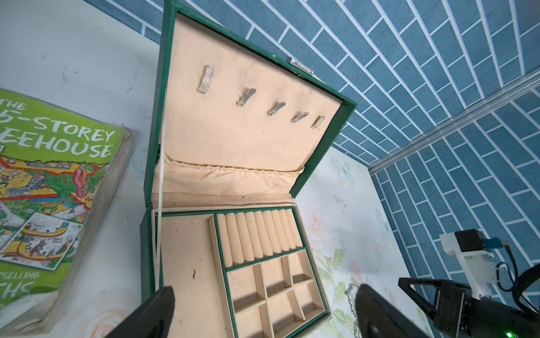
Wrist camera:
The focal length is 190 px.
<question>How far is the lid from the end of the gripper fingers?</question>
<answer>0.164 metres</answer>
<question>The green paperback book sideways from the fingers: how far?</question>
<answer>0.208 metres to the left</answer>
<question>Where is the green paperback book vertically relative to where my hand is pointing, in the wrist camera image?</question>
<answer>0.023 metres up</answer>
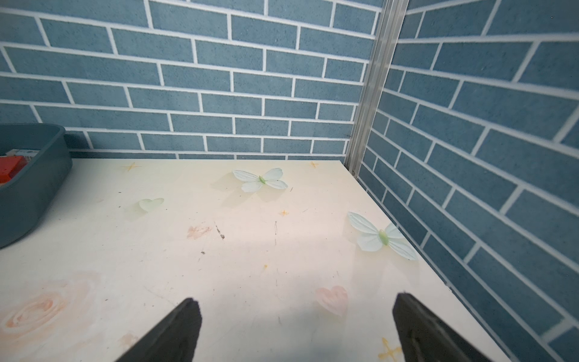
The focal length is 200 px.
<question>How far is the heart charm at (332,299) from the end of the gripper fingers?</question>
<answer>0.154 metres</answer>
